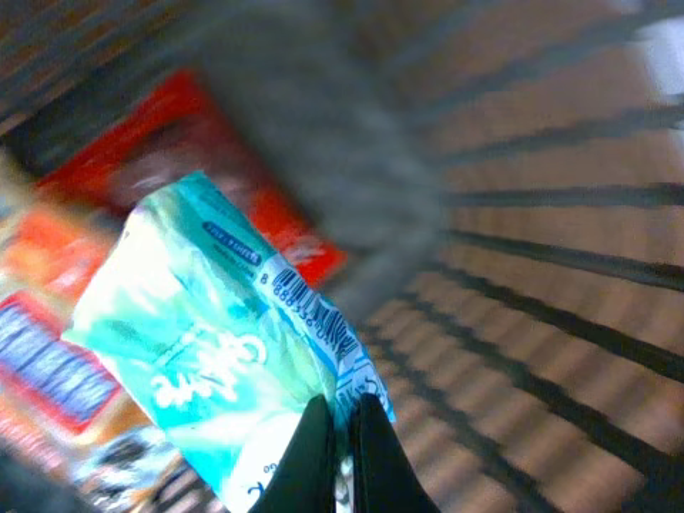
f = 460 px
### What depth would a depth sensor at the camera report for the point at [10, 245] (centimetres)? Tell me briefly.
26 centimetres.

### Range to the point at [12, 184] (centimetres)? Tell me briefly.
That's 26 centimetres.

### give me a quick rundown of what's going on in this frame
A dark two-jaw gripper is at the bottom edge, at the end of a teal and white packet with a barcode on it. Behind it are more packages, including a red one, in what looks like a dark container with bars or slots. Brown shows through the gaps on the right.

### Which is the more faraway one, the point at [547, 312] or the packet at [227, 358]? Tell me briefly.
The point at [547, 312].

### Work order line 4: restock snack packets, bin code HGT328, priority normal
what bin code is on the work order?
The bin code is HGT328.

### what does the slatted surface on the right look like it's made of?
Wood, or something wood-coloured

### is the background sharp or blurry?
Blurry, softer than the teal packet

